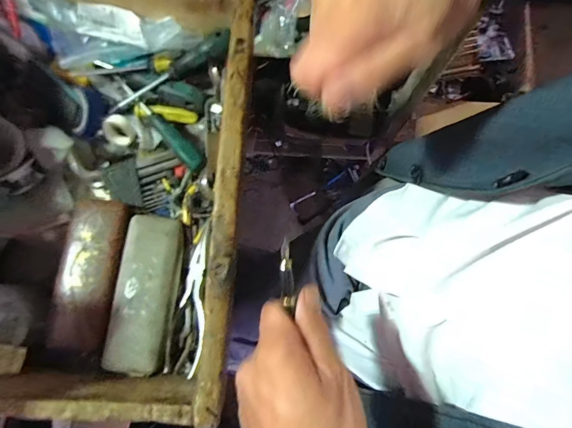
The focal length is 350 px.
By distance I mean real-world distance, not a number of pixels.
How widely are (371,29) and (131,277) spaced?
0.300 m

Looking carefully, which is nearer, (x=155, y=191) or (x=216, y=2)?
(x=216, y=2)

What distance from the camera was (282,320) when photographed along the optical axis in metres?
0.236

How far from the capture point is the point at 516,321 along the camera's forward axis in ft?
0.768

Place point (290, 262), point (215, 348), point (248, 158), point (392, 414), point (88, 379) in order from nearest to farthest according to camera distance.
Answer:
point (290, 262) → point (215, 348) → point (88, 379) → point (392, 414) → point (248, 158)

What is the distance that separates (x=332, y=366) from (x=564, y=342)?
133 mm

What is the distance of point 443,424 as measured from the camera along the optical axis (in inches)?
10.60

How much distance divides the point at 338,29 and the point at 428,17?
0.046 m

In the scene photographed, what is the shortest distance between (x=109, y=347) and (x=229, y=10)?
0.347m

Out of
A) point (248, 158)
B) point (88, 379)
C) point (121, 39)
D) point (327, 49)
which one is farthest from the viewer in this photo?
point (248, 158)

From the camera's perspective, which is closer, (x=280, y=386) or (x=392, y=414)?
(x=280, y=386)

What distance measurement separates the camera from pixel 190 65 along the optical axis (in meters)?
0.384

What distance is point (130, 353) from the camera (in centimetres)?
32.7

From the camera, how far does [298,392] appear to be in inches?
7.99

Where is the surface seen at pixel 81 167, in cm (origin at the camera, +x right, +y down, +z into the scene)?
(-22.0, -4.9, 37.9)

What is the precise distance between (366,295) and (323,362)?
187mm

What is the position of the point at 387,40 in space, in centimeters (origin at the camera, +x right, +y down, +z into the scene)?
(5.4, -9.3, 19.0)

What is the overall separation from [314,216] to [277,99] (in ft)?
1.116

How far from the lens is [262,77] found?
0.903 m

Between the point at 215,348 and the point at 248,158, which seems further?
the point at 248,158

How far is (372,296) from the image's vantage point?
0.386 meters

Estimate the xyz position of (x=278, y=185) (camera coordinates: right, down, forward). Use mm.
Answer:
(-21, -87, 1060)

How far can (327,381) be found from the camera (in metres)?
0.214
